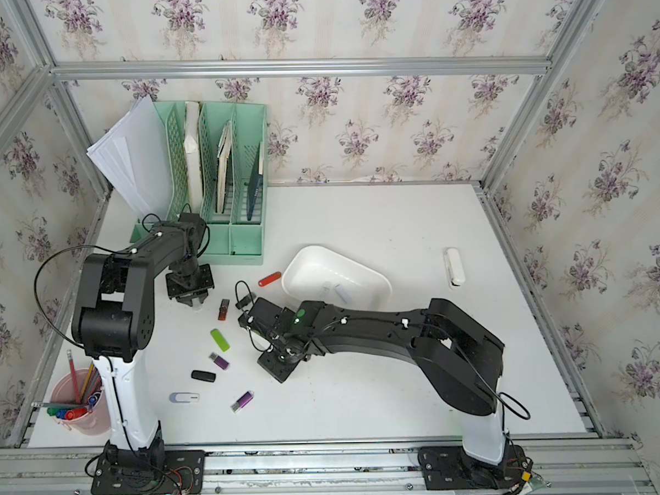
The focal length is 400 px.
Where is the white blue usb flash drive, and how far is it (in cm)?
(342, 290), 99.4 cm
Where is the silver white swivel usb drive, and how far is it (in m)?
(190, 397), 0.831 m
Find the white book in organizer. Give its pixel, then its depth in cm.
(192, 172), 100.0 cm
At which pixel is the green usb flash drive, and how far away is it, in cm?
(221, 341), 91.2 cm
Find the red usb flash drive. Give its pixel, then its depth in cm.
(270, 279), 101.8 cm
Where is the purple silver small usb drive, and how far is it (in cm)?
(220, 361), 88.5 cm
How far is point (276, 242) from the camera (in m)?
1.102
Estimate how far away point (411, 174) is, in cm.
127.0
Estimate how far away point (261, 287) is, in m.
1.003
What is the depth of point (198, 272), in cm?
87.8
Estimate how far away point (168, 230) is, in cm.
73.0
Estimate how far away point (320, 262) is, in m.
1.009
